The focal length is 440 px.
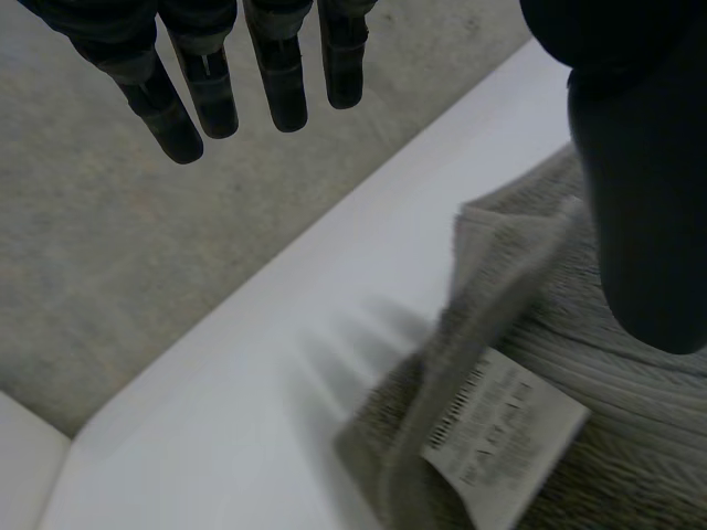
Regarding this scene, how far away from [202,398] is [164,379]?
120mm

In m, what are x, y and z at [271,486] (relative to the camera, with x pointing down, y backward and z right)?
(0.127, -0.252, -0.049)

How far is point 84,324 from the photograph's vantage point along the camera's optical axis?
517 mm

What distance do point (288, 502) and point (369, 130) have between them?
0.497 m

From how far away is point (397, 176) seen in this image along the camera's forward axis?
1.761 feet

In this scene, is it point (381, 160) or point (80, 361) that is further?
point (381, 160)

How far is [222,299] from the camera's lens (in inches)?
22.54

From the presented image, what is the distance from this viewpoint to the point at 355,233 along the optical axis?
0.473 m

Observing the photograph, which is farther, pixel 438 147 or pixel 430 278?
pixel 438 147

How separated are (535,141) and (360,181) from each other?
0.927 ft

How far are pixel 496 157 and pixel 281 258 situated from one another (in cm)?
29.5

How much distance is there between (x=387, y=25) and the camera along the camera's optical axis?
0.589 metres

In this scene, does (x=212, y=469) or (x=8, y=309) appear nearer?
(x=212, y=469)

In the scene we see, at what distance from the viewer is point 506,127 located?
1.444 ft

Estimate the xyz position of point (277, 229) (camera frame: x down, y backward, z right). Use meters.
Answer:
(-0.053, -0.584, -0.103)

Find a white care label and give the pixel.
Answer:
(503, 436)

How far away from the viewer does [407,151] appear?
59.4 centimetres

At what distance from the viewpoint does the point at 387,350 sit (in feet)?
0.925
